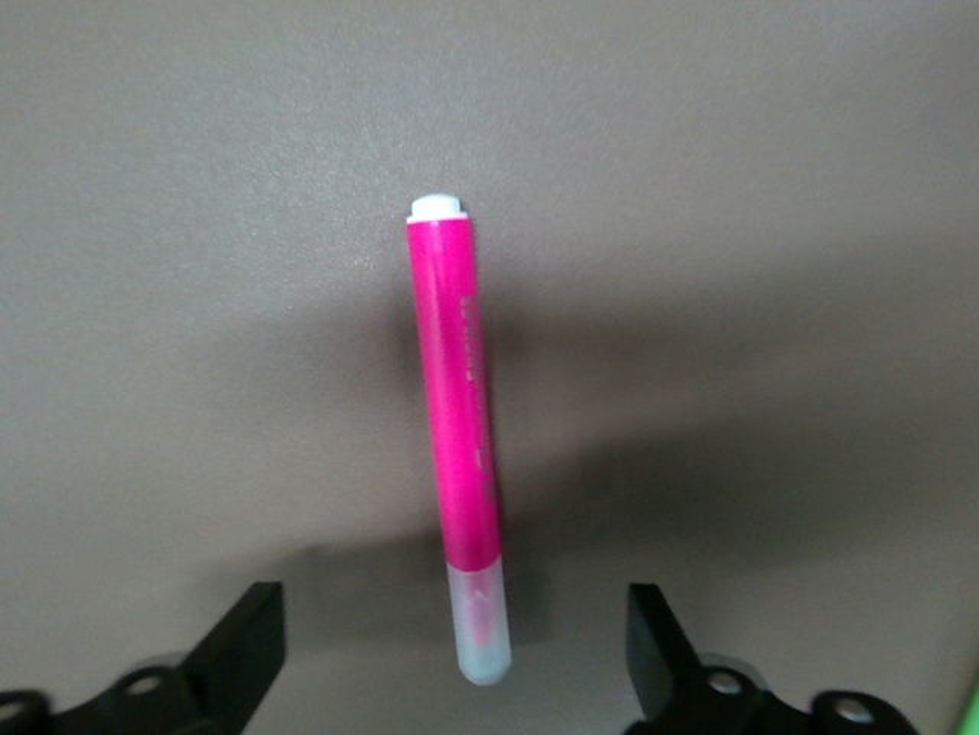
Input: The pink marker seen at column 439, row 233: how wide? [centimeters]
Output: 1.4
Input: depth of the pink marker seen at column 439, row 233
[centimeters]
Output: 13.8
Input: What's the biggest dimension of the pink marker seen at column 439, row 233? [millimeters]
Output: 134
